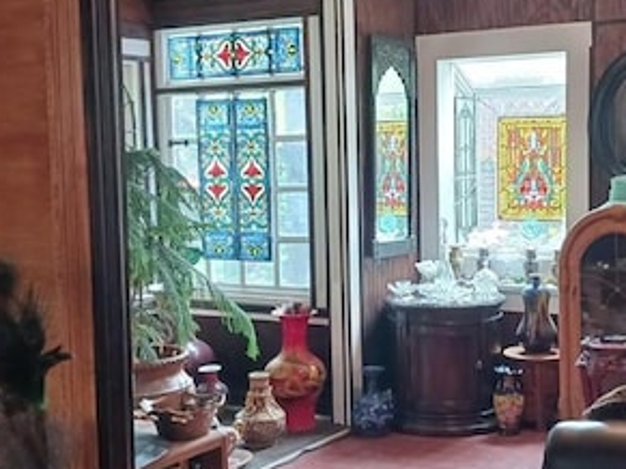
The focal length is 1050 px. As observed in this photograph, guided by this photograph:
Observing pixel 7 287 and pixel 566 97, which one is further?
pixel 566 97

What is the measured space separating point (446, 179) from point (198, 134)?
1.50 meters

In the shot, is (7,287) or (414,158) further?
(414,158)

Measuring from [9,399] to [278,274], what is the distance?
12.1 ft

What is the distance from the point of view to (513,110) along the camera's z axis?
6.07m

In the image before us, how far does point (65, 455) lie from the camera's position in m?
2.42

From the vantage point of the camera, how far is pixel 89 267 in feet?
8.39

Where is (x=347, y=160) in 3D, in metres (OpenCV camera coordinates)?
(0.19, -0.39, 5.54)

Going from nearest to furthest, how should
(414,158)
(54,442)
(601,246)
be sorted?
(54,442) < (601,246) < (414,158)

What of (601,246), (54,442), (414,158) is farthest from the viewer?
(414,158)

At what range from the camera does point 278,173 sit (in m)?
6.05

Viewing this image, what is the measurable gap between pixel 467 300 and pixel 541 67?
144 centimetres

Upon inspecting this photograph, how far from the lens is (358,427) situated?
5.51 m

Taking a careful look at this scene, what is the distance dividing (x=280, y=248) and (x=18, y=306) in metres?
3.49

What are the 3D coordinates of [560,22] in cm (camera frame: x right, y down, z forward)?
(132, -113, 549)

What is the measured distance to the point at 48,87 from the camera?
2.58m

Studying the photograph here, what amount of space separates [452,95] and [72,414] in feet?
12.9

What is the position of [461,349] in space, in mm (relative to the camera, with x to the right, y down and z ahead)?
(781, 605, 5440)

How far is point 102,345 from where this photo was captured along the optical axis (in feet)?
8.45

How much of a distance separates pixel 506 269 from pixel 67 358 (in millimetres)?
3872

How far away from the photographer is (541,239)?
19.6 feet

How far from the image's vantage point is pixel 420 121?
19.6 feet

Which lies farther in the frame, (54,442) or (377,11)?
(377,11)
